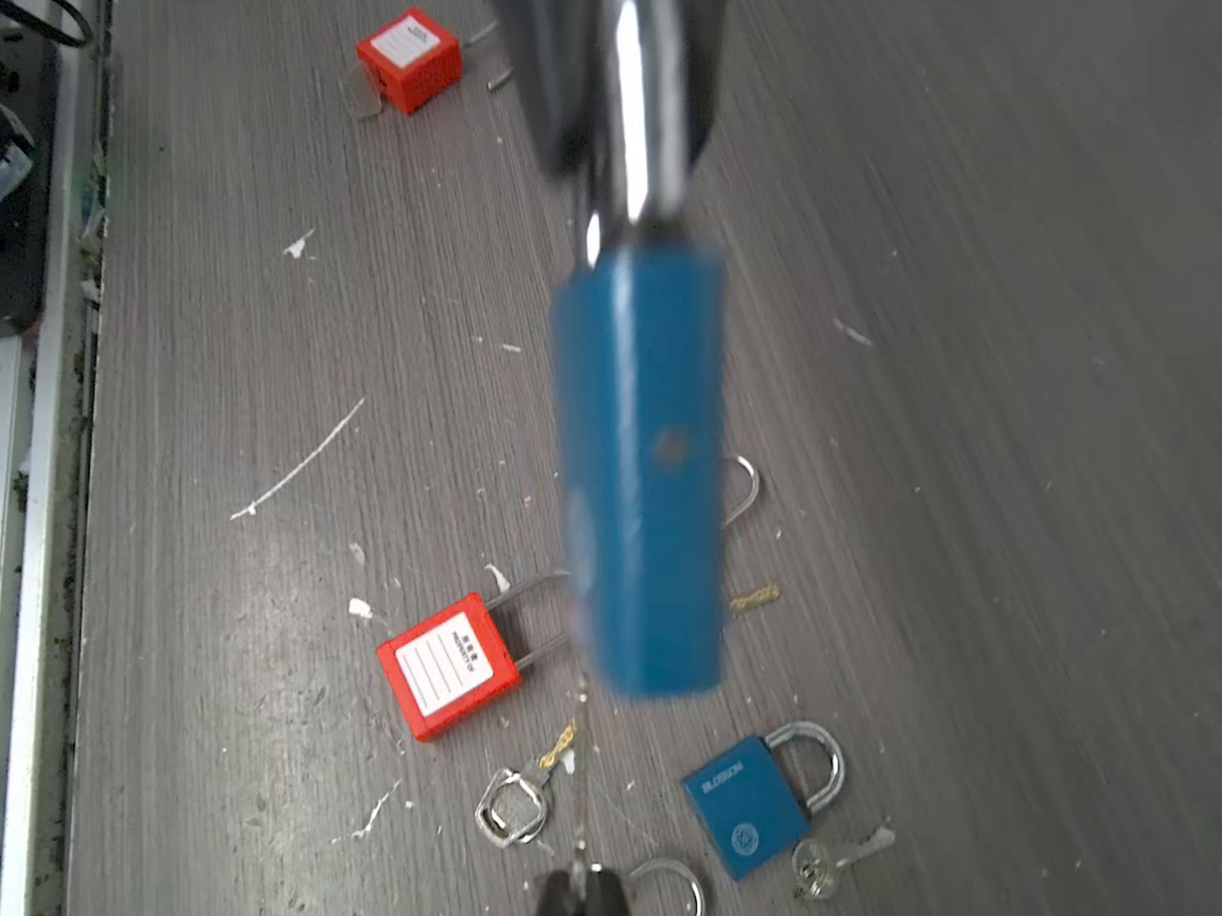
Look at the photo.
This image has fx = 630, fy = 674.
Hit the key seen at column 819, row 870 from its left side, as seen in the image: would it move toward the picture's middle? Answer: no
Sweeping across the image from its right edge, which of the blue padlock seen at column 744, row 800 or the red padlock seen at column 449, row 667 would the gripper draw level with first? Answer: the blue padlock
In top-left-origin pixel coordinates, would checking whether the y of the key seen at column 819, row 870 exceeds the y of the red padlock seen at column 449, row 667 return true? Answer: yes
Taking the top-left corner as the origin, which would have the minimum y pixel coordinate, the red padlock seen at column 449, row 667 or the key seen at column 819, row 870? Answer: the red padlock
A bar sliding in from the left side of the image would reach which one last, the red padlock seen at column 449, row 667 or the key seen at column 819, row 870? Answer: the key
